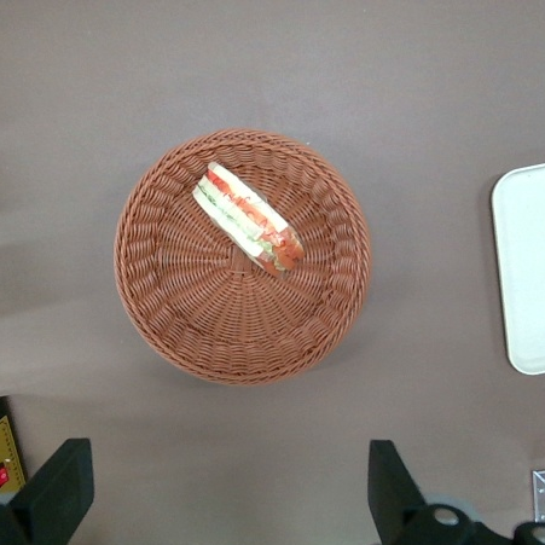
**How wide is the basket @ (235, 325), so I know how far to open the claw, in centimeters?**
Best guess: 29.1cm.

